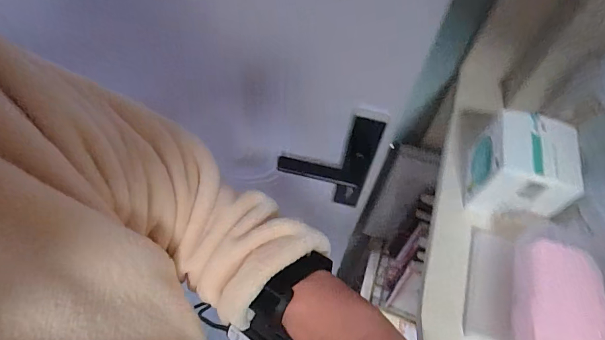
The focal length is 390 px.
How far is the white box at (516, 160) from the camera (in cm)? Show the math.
Edges: (465, 169), (581, 169)
True size ≈ 12.1 cm
Size in the image = 581 − 465 = 116 px
Distance = focal length × true size ÷ size in the image = 390 × 12.1 ÷ 116 = 40.7 cm
